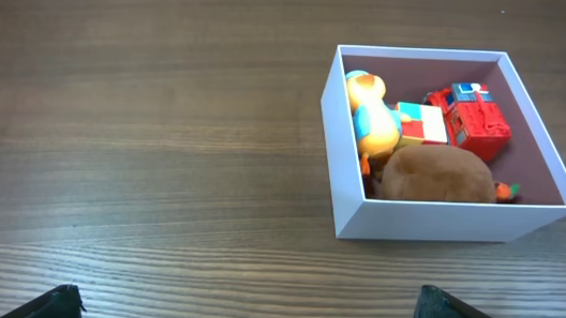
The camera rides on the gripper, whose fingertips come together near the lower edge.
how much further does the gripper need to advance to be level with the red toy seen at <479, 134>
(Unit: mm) 270mm
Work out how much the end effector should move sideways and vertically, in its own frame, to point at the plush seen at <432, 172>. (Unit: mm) right: 170mm, down: 64mm
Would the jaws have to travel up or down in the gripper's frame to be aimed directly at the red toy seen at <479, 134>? down
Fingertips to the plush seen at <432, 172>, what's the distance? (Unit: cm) 29cm
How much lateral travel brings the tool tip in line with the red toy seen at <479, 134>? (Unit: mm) right: 236mm
